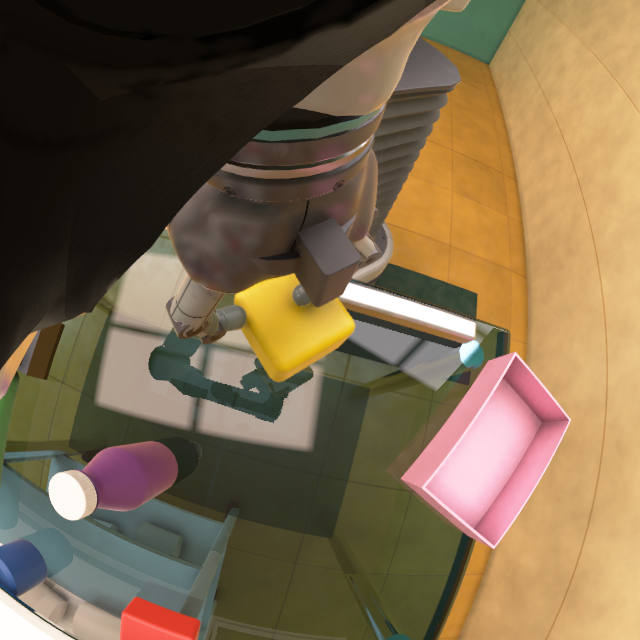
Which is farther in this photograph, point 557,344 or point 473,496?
point 557,344

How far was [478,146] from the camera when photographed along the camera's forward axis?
5.244 ft

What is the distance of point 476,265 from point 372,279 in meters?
0.623

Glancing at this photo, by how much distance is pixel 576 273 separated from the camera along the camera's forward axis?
3.284 feet

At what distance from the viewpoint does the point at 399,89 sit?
1.119 ft

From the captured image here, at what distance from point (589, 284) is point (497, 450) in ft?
3.266

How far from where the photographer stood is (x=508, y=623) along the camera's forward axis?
0.651 metres

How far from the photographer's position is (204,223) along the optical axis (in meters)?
0.097

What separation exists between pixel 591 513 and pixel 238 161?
1.178m

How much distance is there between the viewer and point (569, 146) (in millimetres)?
1077

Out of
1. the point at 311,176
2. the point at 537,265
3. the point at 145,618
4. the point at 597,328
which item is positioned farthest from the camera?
the point at 537,265

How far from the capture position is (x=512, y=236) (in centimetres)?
141.3

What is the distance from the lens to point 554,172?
47.30 inches

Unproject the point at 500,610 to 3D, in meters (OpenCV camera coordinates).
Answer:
(0.674, 1.085, 0.726)

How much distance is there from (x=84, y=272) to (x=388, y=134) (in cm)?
53.9

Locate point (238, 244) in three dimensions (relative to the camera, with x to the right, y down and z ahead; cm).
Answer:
(-2.7, -2.5, 10.3)

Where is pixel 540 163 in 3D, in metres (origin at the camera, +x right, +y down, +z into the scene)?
(1.192, -0.846, 1.328)

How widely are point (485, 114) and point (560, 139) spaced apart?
0.797m

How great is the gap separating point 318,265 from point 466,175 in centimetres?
176.5

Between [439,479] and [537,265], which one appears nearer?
[439,479]

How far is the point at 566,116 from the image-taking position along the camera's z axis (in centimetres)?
108.3

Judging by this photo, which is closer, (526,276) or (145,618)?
(145,618)

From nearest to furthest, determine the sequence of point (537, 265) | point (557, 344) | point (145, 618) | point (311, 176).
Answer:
point (311, 176) → point (145, 618) → point (557, 344) → point (537, 265)
